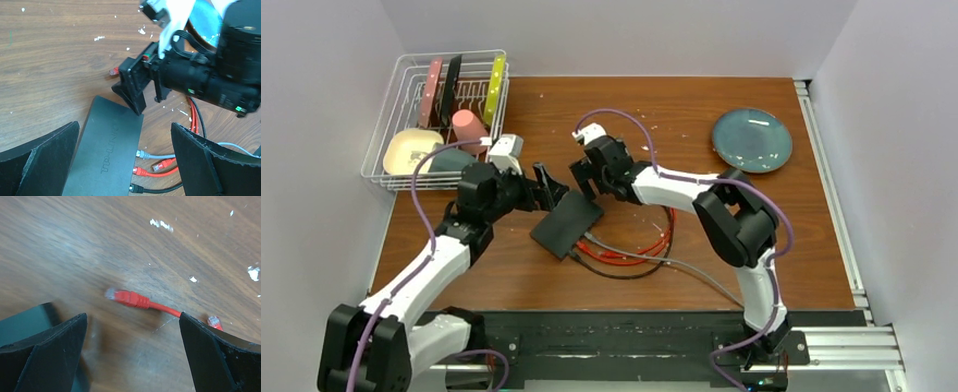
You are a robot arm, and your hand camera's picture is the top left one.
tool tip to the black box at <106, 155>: 127 millimetres
